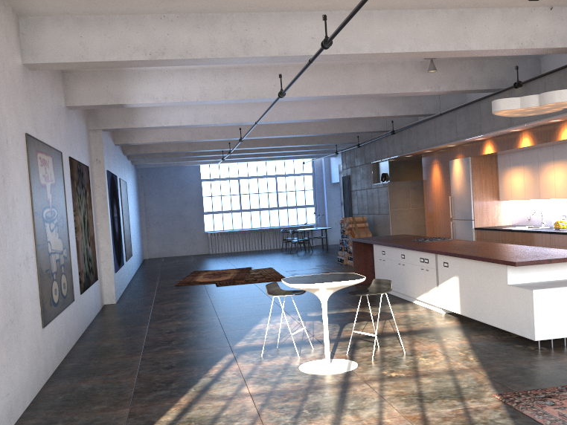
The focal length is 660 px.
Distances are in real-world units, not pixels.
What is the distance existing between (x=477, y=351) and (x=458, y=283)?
5.83 feet

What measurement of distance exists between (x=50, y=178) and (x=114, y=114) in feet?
16.4

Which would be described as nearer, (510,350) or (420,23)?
(510,350)

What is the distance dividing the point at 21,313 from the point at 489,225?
947cm

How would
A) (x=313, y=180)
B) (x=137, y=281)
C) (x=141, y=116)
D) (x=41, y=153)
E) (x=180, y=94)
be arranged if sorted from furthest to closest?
1. (x=313, y=180)
2. (x=137, y=281)
3. (x=141, y=116)
4. (x=180, y=94)
5. (x=41, y=153)

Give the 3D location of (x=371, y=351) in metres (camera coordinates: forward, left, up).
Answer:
(7.47, -1.01, -1.60)

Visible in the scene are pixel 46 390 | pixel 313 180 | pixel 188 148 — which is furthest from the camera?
pixel 313 180

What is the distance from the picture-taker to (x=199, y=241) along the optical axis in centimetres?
2632

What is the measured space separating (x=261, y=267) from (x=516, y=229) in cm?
869

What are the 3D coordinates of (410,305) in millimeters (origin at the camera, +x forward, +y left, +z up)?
(10474, -2030, -1494)

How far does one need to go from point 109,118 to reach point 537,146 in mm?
7929

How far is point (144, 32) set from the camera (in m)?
7.46

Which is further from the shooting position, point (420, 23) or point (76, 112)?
point (76, 112)

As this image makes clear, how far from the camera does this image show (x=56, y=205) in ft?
28.2

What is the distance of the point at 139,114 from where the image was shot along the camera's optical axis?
1313 centimetres

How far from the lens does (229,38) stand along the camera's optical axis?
25.0 ft

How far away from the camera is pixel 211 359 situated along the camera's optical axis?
7.60 m

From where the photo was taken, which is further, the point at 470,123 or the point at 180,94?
the point at 470,123

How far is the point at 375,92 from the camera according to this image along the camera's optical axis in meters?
10.9

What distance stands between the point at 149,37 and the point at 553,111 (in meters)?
4.85

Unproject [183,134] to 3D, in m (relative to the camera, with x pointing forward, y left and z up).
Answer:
(16.13, 2.44, 1.90)

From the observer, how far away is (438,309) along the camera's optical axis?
9721mm

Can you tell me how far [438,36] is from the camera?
316 inches
